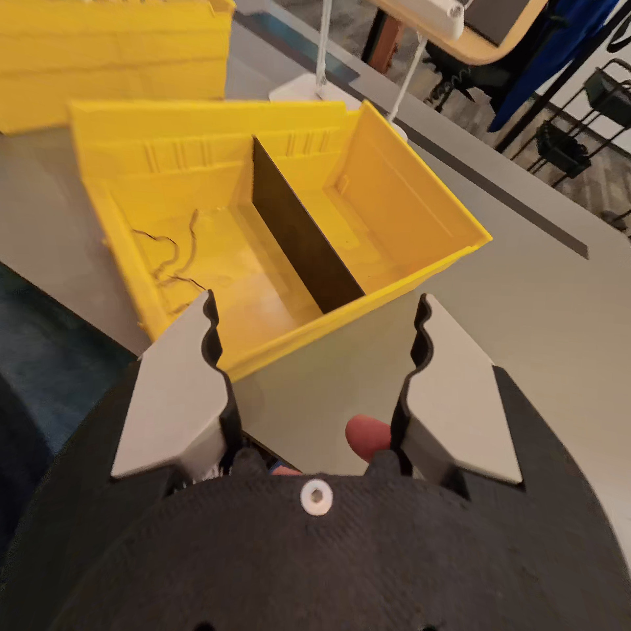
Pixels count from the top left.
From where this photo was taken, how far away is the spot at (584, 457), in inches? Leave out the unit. 11.5
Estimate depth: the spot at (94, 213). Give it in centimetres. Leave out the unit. 26.1
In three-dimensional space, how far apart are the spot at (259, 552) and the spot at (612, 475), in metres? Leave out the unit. 0.441
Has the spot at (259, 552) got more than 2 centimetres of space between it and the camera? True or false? True
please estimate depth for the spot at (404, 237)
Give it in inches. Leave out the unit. 12.6
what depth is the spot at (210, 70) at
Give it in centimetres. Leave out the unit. 35.4
